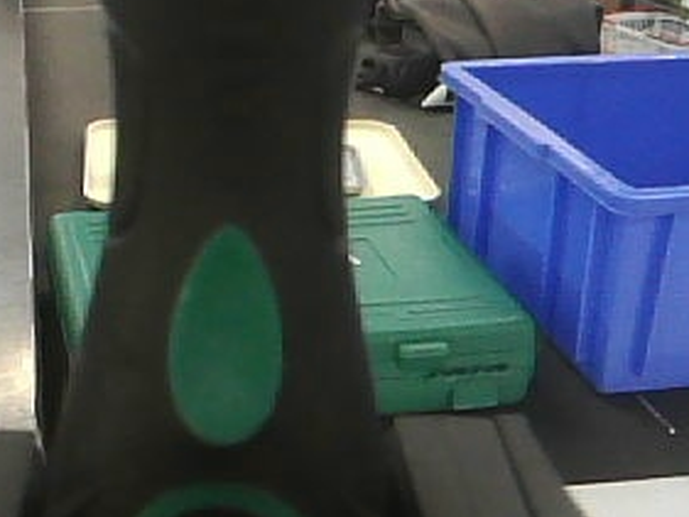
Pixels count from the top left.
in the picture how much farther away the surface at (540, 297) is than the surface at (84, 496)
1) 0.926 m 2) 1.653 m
1
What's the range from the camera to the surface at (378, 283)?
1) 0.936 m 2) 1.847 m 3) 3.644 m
1
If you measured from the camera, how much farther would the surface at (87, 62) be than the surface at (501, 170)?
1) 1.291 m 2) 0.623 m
2
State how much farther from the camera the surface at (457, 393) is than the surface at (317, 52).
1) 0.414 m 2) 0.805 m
2
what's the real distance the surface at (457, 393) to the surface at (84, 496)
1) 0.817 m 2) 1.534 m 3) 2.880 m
1
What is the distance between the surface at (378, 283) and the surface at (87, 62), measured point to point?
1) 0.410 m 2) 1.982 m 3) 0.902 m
3
